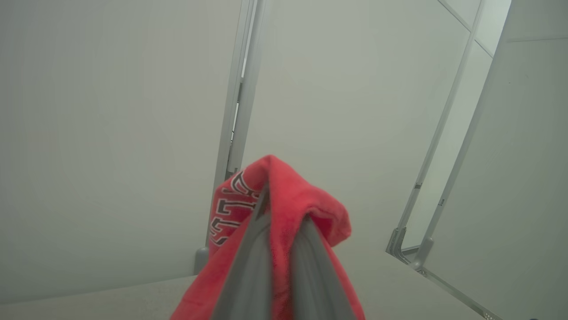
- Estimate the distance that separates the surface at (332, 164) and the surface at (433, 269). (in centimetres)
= 82.0
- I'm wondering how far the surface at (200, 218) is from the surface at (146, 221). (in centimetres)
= 13.7
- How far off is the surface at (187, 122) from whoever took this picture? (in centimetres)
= 53.5
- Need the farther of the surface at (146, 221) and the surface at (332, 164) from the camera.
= surface at (332, 164)
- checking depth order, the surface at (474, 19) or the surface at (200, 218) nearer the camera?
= surface at (200, 218)
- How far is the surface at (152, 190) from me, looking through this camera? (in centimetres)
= 54.1
